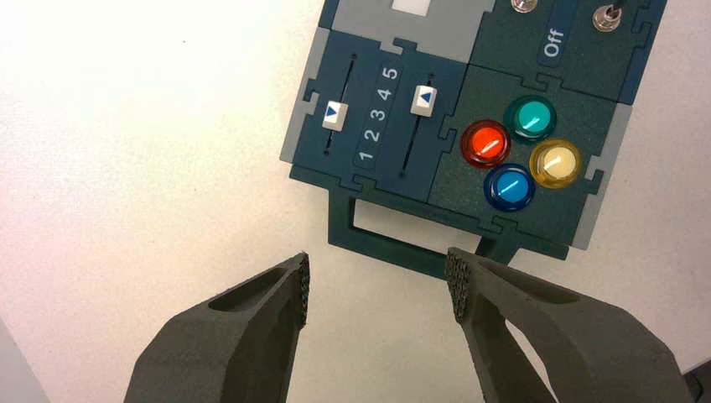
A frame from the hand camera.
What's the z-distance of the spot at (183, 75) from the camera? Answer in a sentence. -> It's about 359 mm away.
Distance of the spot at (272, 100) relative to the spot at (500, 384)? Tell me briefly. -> ~313 mm
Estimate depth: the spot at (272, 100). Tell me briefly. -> About 349 mm from the camera.
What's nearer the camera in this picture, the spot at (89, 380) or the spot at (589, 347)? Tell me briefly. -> the spot at (589, 347)
